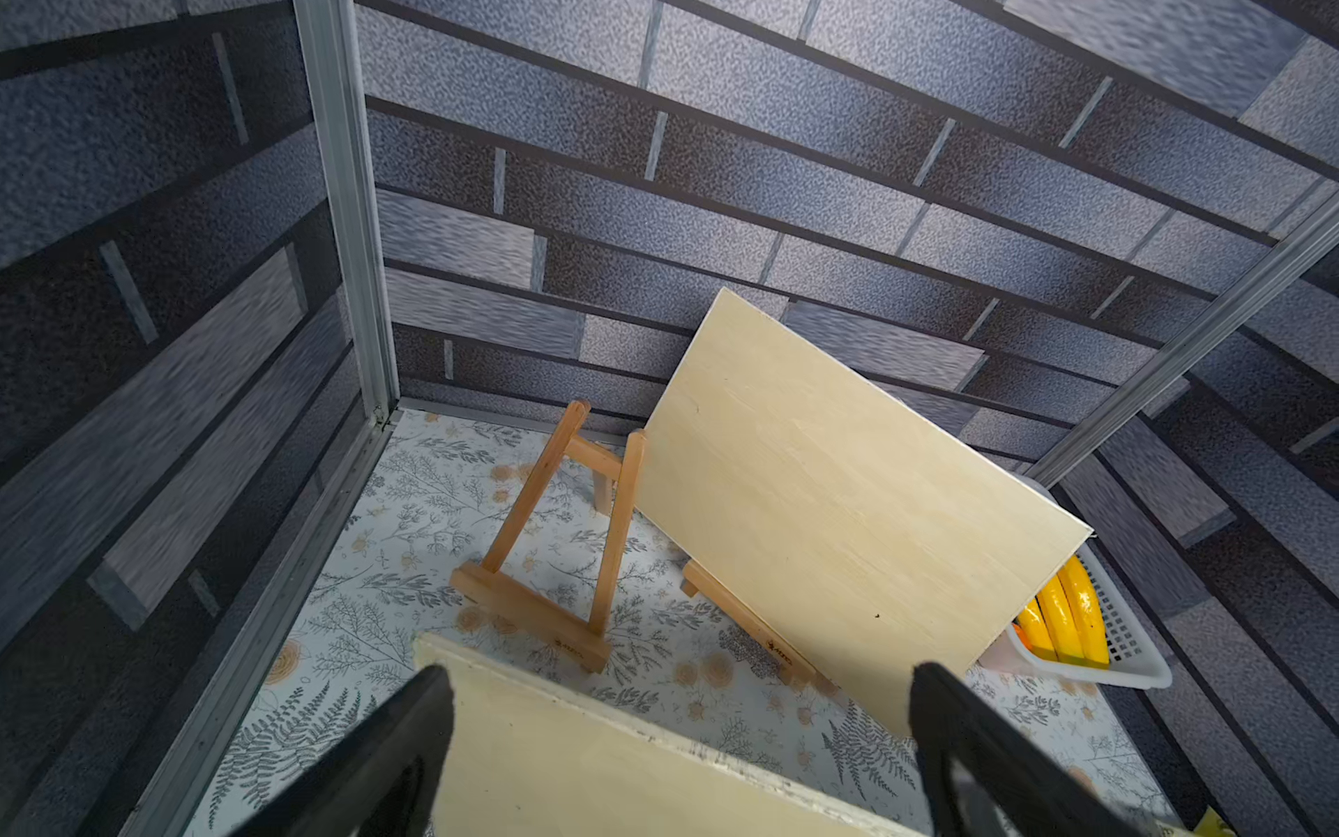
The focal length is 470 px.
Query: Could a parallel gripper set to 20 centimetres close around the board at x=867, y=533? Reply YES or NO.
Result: NO.
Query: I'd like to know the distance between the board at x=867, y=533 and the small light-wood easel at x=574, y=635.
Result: About 34.2 centimetres.
